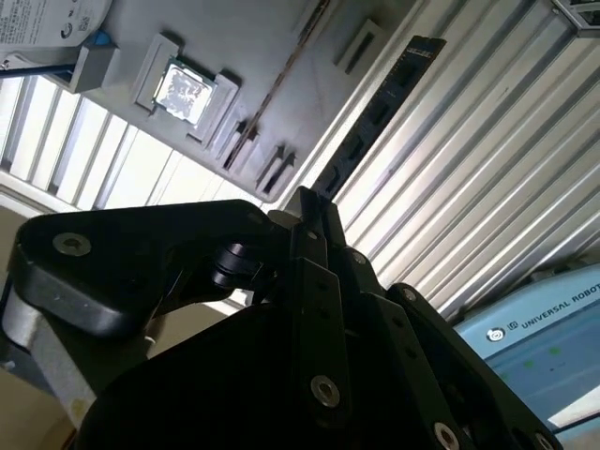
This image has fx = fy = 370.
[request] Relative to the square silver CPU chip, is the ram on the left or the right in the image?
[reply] right
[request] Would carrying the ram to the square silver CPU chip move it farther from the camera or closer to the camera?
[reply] farther
